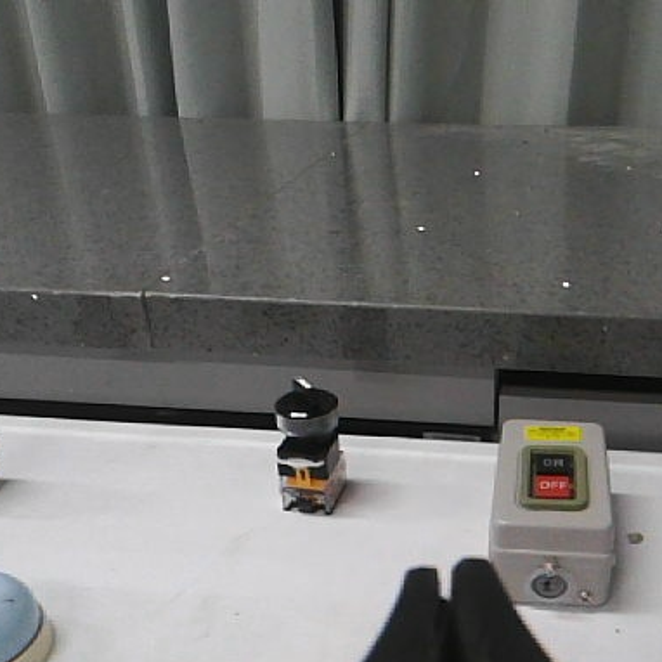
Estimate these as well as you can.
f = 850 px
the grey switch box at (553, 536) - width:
5.6 cm
